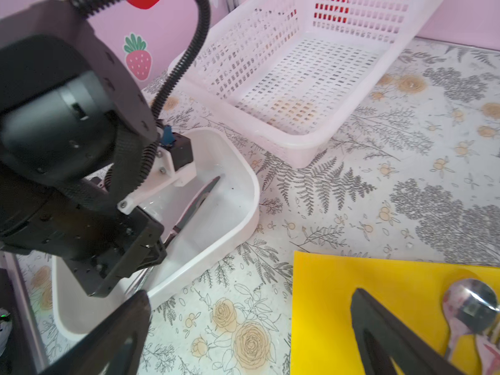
Does the spoon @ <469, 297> lie on the left-hand or right-hand side of the gripper? -> Right.
How far does the knife lie from the point of view of this shot? A rough figure will do. -> 31 centimeters.
How far is it, along the gripper's heading, from the fingertips to the white tray @ <223, 223>? A rough figure will do. -> 17 centimeters.
Where is the knife left-right relative to the gripper fingers, and how far? A rough figure will do. -> Left: 7 centimeters.
